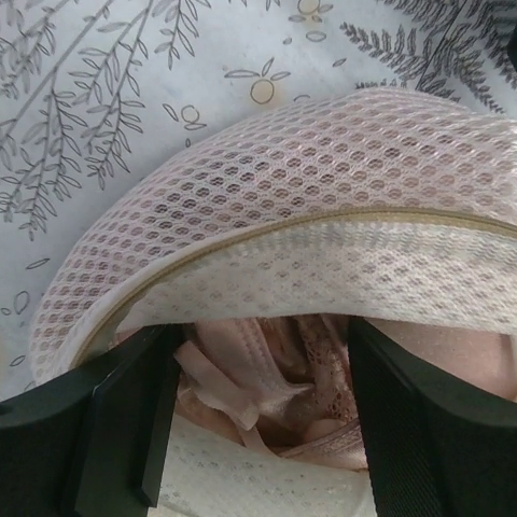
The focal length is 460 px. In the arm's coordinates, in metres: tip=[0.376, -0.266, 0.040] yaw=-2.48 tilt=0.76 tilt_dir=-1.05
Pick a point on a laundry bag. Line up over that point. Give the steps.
Laundry bag: at (378, 205)
Where the gripper would land: (261, 321)
Gap right in the picture ≈ 0.022 m
Gap up in the picture ≈ 0.037 m
Picture right, in the arm's axes = (cos(yaw), sin(yaw)) = (cos(-2.48), sin(-2.48)) = (-0.789, -0.614)
Picture up, in the arm's axes = (-sin(yaw), cos(yaw)) = (0.614, -0.789)
Move = gap right × picture right + gap up × picture up = 0.022 × (-0.789, -0.614) + 0.037 × (0.614, -0.789) = (0.005, -0.043) m
Target = tip + move = (0.376, -0.266) + (0.005, -0.043) = (0.381, -0.309) m
Distance to move = √(0.005² + (-0.043)²) = 0.043 m
Lined up already (within 0.02 m)? 0.043 ≥ 0.02, so no
